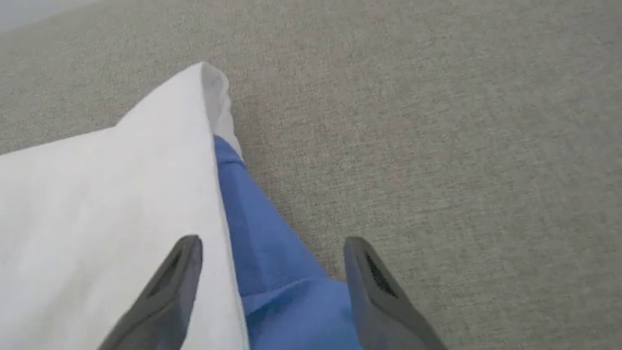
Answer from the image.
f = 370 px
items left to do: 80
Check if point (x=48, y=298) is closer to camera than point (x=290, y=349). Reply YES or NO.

NO

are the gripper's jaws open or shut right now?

the jaws are open, with a gap between them.

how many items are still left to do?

80 items

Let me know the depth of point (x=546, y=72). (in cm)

17.9 cm.

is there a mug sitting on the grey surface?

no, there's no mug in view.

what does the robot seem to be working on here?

handling or folding some fabric

